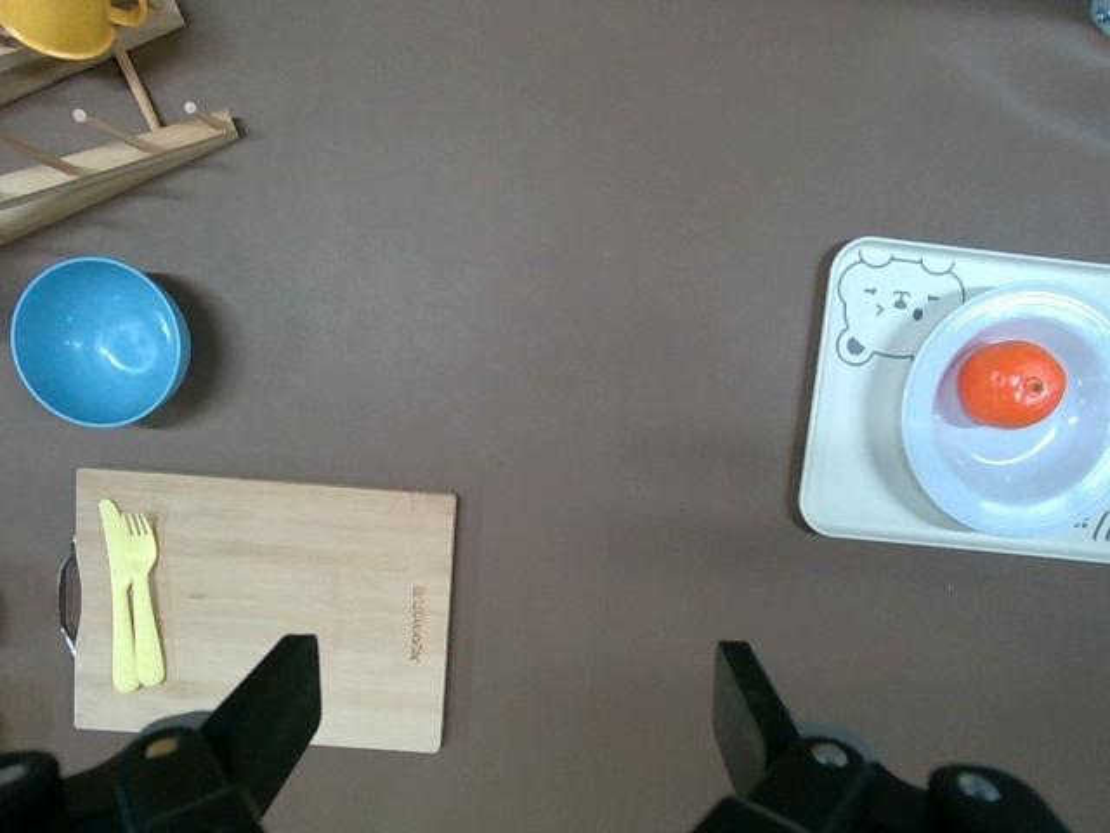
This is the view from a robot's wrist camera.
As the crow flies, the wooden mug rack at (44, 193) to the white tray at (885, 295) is 27.8 inches.
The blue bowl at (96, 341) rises 2.0 inches from the tabletop.
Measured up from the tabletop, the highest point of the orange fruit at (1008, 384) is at 2.6 inches.
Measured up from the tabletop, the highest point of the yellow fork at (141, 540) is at 0.7 inches.
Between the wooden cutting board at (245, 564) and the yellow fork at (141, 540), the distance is 3.6 inches.
